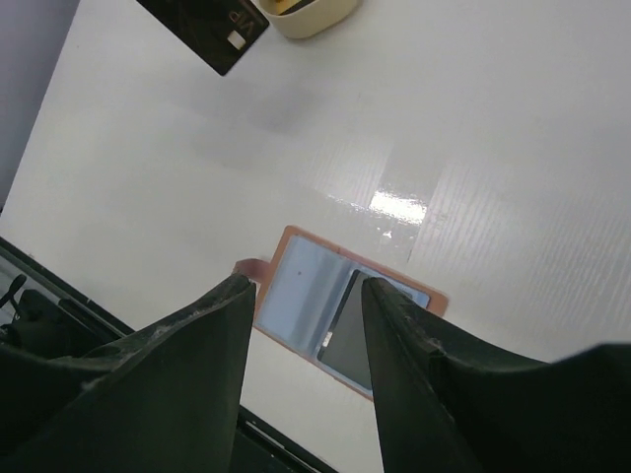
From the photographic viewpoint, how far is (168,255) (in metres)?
0.426

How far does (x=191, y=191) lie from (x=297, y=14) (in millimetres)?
209

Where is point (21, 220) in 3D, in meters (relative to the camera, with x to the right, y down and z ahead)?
(-0.418, -0.019, 0.548)

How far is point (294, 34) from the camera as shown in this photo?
387 mm

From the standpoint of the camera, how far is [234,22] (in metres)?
0.275

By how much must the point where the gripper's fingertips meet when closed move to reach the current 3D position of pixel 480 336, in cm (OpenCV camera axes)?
(13.0, 6.0, 14.4)

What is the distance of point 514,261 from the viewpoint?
0.291 metres

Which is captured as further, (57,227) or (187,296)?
(57,227)

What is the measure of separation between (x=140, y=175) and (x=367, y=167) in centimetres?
27.8

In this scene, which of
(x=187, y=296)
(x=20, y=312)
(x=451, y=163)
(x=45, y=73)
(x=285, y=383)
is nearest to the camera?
(x=451, y=163)

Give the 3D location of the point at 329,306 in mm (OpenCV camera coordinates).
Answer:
(15, 64, 339)

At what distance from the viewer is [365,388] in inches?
12.50

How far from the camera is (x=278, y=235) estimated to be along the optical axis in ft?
1.225

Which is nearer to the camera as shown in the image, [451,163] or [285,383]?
[451,163]

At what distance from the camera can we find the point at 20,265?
52.9 centimetres

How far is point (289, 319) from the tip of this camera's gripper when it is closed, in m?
0.213

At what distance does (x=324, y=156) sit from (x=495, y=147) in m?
0.147

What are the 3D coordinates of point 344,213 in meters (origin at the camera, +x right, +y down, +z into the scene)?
(0.028, -0.018, 0.350)

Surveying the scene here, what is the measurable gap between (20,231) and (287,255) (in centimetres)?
43.5

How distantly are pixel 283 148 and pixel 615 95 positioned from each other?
10.69 inches

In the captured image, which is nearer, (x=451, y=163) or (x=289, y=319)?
(x=451, y=163)

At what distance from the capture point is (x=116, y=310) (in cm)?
44.9

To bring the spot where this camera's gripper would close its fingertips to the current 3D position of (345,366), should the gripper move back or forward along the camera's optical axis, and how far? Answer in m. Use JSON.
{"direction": "forward", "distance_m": 0.177}

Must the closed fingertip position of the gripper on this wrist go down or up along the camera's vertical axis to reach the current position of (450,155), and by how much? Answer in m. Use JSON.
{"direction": "up", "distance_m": 0.084}

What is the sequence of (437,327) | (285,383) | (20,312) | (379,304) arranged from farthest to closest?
(20,312) → (285,383) → (379,304) → (437,327)

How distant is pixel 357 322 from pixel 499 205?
148 mm

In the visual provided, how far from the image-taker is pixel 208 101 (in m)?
0.432
